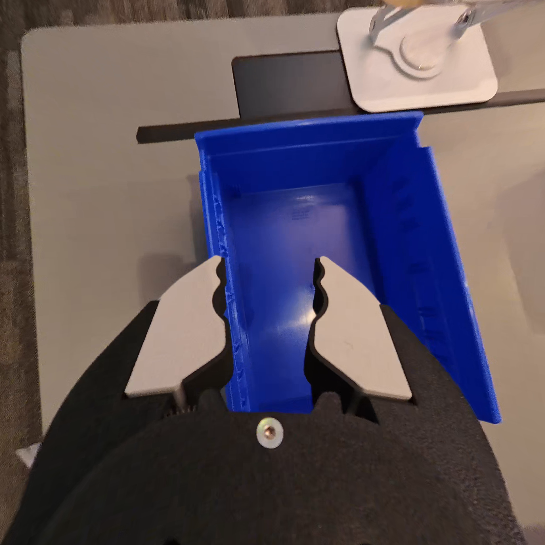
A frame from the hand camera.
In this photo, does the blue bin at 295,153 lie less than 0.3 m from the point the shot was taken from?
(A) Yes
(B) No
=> A
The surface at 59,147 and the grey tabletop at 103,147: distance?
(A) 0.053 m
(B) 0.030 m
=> A
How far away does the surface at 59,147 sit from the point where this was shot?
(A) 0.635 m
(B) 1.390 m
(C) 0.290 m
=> C
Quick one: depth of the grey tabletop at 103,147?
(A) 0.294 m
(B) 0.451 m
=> A
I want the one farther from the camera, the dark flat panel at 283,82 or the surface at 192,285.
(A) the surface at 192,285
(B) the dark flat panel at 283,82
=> B
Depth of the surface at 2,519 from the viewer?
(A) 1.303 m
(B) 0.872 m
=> B
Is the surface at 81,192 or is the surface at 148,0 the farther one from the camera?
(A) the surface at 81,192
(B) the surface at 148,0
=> B
